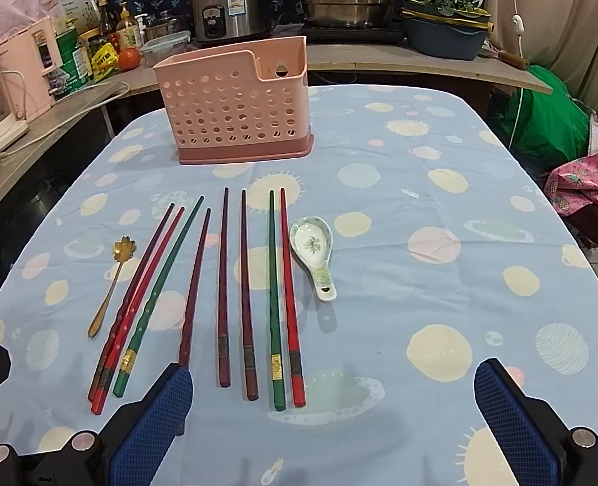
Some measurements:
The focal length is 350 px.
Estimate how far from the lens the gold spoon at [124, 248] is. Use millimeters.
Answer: About 337 millimeters.
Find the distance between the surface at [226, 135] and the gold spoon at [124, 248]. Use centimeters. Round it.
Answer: My estimate is 19 centimeters.
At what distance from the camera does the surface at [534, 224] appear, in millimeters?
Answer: It's about 306 millimeters away.
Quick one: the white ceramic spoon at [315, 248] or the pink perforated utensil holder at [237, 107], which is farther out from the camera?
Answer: Farther: the pink perforated utensil holder
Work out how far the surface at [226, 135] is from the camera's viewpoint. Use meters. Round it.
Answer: The depth is 0.42 meters.
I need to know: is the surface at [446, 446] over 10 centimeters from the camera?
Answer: Yes
